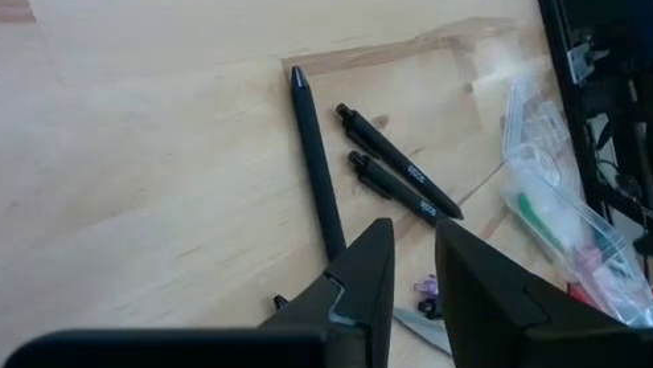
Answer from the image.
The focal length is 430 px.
To avoid the dark pen located at (374, 176), the gripper should sidestep right.
The correct sideways move for the gripper to avoid the black pen located at (362, 133) is to the right.
